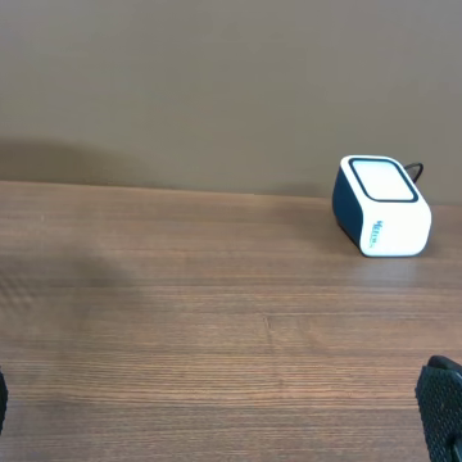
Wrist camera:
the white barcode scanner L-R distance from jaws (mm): right 192
